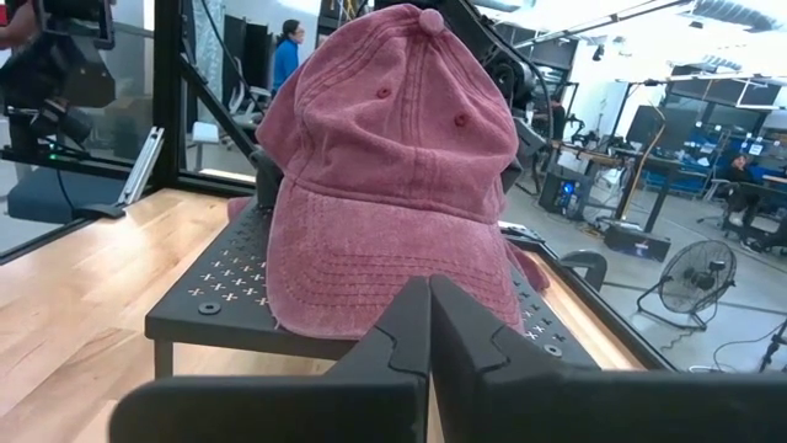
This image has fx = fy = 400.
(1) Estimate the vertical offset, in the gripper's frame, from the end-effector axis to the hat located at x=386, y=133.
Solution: up by 2.5 cm
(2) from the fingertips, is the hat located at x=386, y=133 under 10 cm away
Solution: no
